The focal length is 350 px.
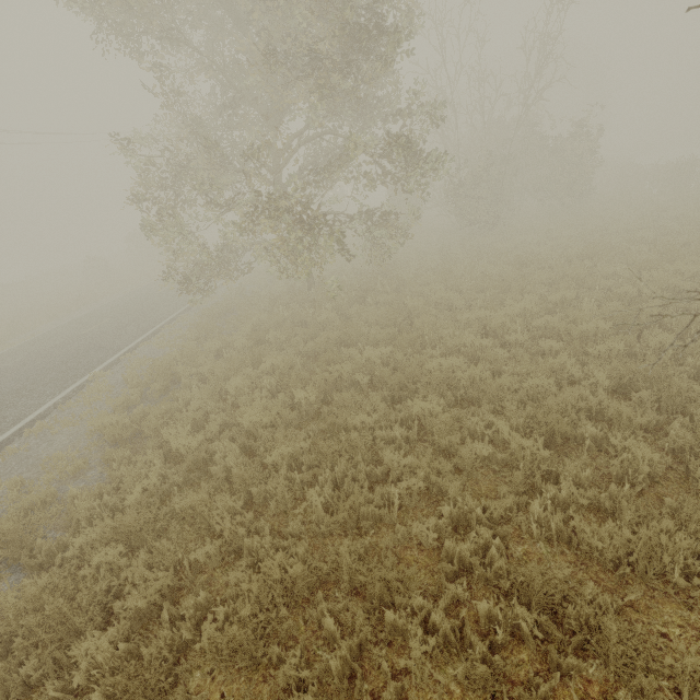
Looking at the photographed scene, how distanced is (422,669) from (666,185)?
29.7 metres

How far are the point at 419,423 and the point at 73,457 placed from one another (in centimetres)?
691

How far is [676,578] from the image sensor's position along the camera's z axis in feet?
10.4

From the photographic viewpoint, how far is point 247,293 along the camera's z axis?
56.6 ft

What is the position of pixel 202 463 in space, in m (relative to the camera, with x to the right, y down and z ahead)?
(-2.74, 2.10, 6.51)

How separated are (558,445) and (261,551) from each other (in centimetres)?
450

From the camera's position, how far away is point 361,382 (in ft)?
24.8

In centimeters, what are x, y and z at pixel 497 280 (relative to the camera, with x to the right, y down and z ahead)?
(520, -246, 1238)

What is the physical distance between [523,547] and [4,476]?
30.6 ft

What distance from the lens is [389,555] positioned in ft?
12.6

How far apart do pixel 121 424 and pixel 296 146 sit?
10344 mm

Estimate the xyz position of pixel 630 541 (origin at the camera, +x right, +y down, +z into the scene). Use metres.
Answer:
(2.96, 2.02, 3.69)

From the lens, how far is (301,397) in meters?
7.06

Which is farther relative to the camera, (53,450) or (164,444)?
(53,450)

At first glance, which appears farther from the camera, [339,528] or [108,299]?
[108,299]

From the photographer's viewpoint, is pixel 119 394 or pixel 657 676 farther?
pixel 119 394

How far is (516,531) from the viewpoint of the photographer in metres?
4.27

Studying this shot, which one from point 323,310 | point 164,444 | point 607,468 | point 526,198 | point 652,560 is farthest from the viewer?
point 526,198

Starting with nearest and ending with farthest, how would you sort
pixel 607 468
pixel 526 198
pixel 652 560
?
pixel 652 560 < pixel 607 468 < pixel 526 198

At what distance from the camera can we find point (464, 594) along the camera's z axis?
12.0ft

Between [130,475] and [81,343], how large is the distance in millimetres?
10234

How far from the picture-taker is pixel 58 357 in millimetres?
12500
